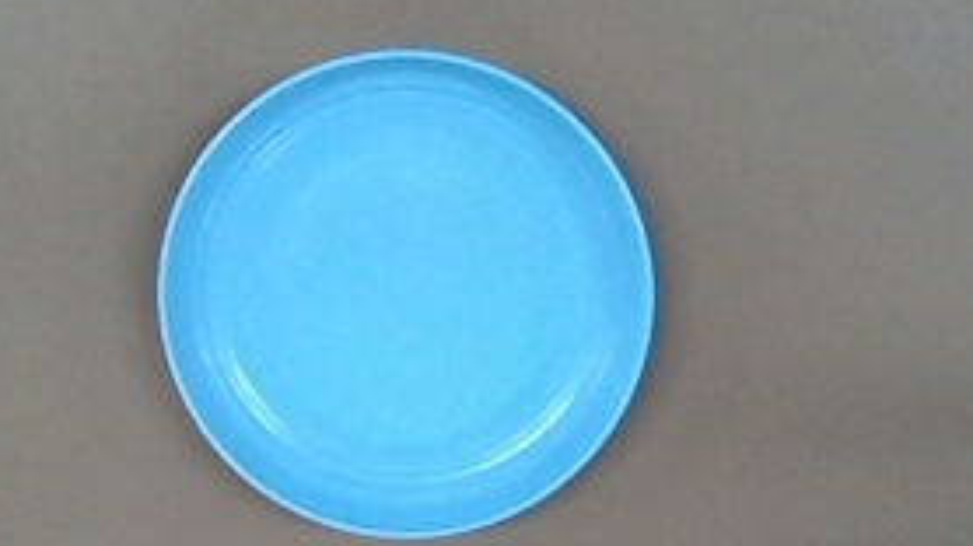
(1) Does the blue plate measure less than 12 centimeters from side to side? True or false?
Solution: false
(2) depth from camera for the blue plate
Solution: approximately 56.3 centimeters
